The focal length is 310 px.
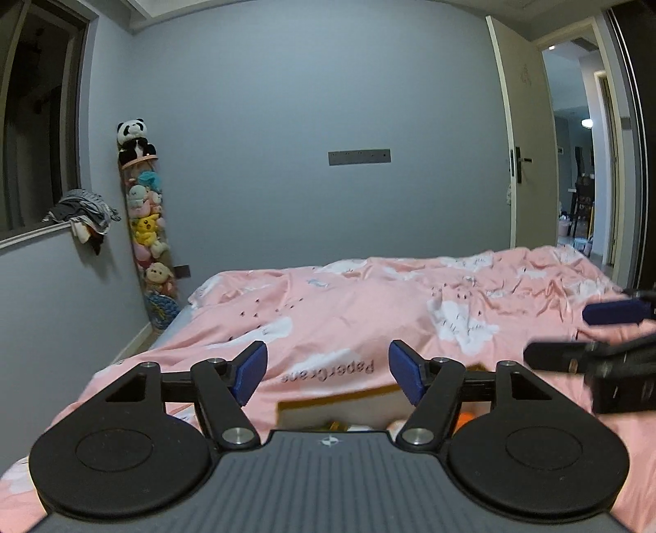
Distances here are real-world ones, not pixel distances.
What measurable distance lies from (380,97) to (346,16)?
2.378ft

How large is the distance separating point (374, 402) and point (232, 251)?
1.829 metres

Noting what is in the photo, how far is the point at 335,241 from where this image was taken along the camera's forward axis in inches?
81.54

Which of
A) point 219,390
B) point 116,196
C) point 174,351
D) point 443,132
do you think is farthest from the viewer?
point 443,132

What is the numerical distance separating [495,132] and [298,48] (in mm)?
1563

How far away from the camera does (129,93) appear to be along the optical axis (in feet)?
5.274

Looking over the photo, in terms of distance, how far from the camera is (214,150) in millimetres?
1833

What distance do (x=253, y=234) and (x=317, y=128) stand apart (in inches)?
32.73

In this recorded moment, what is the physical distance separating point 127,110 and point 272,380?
88.52 inches

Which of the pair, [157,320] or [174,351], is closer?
[174,351]

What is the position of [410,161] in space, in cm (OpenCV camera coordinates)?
(55.6, -77.1, 195.5)

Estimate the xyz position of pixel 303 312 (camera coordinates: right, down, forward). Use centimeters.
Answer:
(-6.1, 9.0, 71.6)

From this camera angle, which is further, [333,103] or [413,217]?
[413,217]

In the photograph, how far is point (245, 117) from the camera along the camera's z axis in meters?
1.799

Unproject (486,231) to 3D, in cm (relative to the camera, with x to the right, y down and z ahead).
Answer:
(119.0, -32.2, 208.8)

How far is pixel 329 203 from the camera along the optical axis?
200.7cm

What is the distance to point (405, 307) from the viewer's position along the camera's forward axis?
63.4cm

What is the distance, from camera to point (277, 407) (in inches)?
14.35

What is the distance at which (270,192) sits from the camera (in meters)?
1.955

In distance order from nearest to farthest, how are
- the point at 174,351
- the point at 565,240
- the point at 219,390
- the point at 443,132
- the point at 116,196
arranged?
the point at 219,390 < the point at 174,351 < the point at 116,196 < the point at 443,132 < the point at 565,240

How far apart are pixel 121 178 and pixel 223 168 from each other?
2.416 ft

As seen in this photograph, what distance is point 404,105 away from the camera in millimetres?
1847
